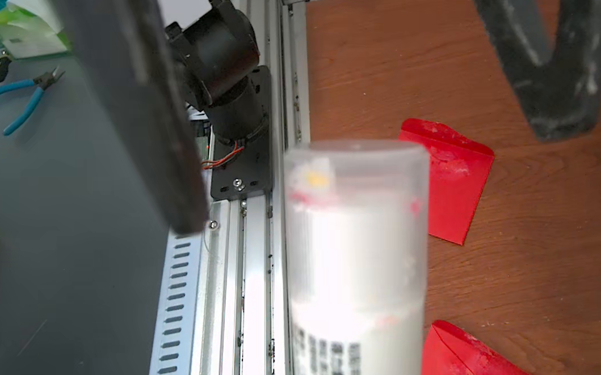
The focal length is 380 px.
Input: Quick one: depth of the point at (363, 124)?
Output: 0.449 metres or so.
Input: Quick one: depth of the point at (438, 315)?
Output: 0.314 metres or so.
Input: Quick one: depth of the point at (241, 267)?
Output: 0.398 metres or so.
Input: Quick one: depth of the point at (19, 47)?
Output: 0.704 metres or so.
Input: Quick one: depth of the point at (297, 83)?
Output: 0.526 metres or so.
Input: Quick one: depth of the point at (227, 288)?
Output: 0.385 metres or so.
